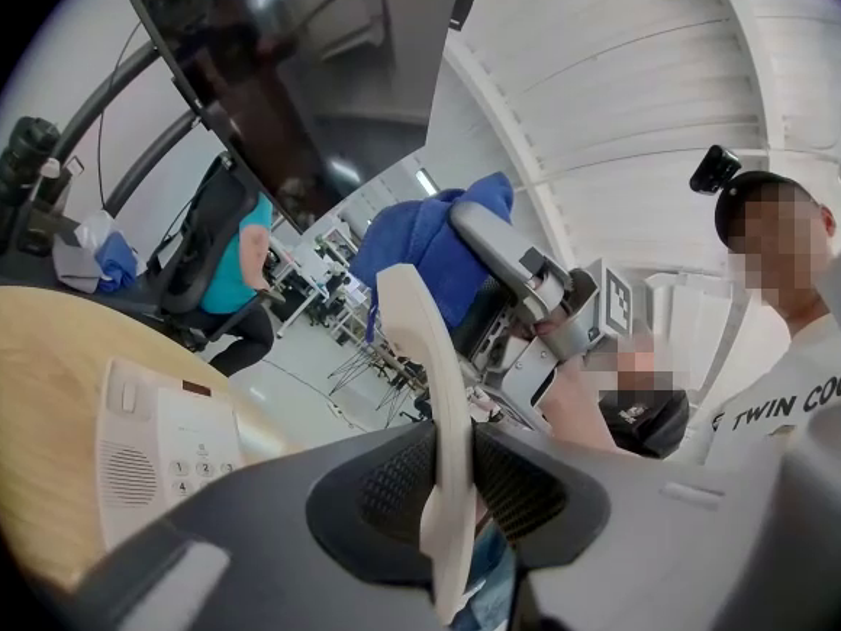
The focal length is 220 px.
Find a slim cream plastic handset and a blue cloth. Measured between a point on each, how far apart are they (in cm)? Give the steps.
Slim cream plastic handset: at (413, 327), depth ≈ 11.9 cm
Blue cloth: at (413, 232), depth ≈ 15.1 cm
Difference in the image plane ≈ 6.7 cm
Depth difference = 15.1 − 11.9 = 3.2 cm
Straight-line distance = √(difference in the image plane² + depth difference²) = √(6.7² + 3.2²) = 7.4 cm
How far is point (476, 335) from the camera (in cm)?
17.8
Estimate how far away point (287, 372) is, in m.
1.79
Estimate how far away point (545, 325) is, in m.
0.16
